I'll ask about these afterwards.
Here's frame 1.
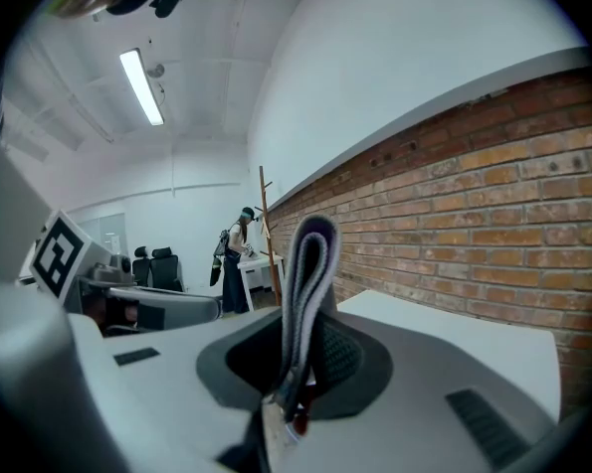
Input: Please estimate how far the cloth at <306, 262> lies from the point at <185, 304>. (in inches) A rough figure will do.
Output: 4
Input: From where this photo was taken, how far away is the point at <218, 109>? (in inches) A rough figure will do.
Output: 74
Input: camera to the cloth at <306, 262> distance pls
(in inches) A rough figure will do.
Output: 4
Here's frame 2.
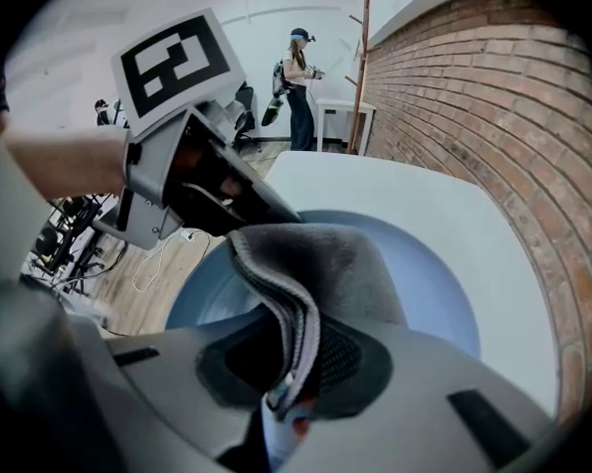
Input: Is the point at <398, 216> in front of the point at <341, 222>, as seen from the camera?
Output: nope
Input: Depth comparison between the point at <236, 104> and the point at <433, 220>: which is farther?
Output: point at <433, 220>
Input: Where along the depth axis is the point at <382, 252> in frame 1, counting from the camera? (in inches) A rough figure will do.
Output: 25
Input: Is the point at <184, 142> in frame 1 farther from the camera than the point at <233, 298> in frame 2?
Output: yep
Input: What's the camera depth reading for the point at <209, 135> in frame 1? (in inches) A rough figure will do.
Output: 92
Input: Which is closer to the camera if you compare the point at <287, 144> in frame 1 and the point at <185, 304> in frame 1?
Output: point at <185, 304> in frame 1
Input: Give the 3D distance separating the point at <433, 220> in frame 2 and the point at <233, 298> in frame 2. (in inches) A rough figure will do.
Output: 12
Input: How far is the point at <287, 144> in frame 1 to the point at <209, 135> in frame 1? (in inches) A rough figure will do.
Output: 95
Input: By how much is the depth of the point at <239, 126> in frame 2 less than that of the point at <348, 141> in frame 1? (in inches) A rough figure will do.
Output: 17
